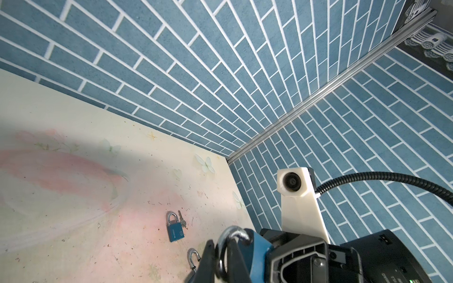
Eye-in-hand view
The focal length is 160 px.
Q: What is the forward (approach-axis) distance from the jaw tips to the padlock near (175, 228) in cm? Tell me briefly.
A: It's 20.7 cm.
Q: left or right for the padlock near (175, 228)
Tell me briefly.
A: From what I can see, left.
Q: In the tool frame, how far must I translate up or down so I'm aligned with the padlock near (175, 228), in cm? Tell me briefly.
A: The gripper should go 23.1 cm down.
